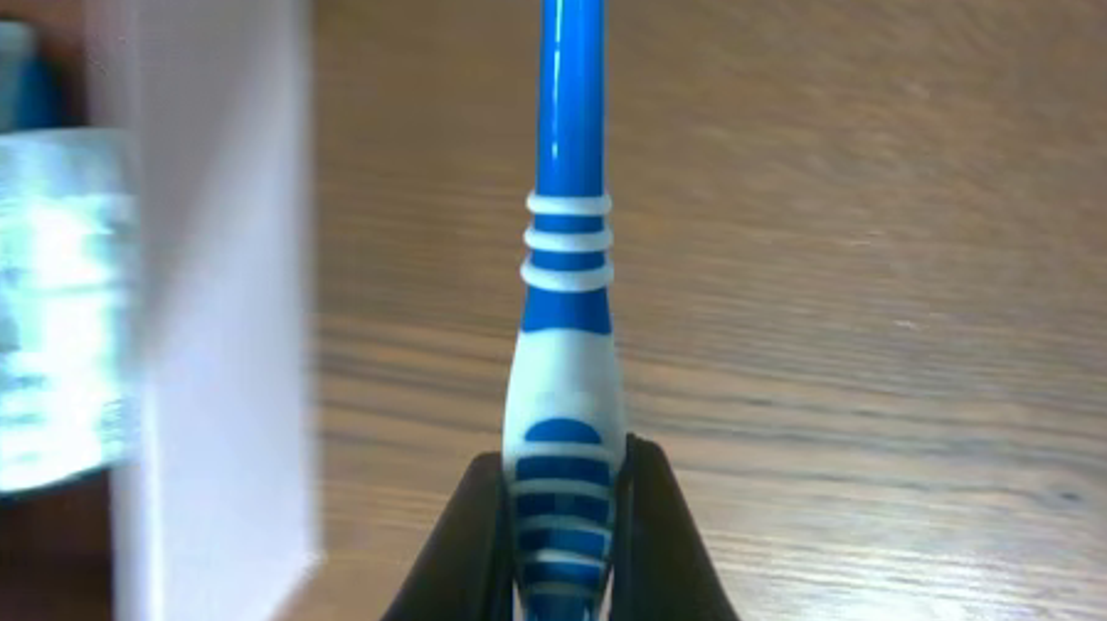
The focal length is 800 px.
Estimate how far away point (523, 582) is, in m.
0.083
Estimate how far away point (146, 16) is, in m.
0.149
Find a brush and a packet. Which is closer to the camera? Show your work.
Brush: pixel (568, 255), depth: about 8.8 cm
Packet: pixel (38, 304), depth: about 19.2 cm
Compare the depths: 8.8 < 19.2
Closer to the camera: brush
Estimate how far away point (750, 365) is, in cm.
21.9
